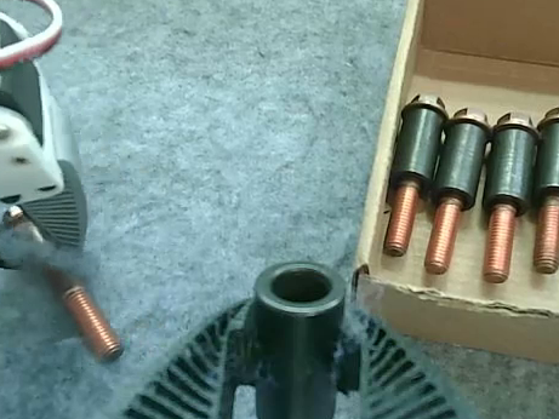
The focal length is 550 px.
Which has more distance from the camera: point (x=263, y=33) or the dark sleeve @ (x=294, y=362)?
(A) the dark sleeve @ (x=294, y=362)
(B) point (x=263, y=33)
(B) point (x=263, y=33)
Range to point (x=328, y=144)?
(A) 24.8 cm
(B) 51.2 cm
(A) 24.8 cm
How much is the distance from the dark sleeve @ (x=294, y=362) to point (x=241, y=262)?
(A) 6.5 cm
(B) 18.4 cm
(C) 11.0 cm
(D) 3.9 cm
(C) 11.0 cm
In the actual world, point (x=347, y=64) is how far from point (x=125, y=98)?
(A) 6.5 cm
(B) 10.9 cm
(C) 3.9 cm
(B) 10.9 cm
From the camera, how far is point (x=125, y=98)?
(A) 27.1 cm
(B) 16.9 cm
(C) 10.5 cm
(A) 27.1 cm
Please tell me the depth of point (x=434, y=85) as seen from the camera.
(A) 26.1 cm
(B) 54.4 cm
(A) 26.1 cm
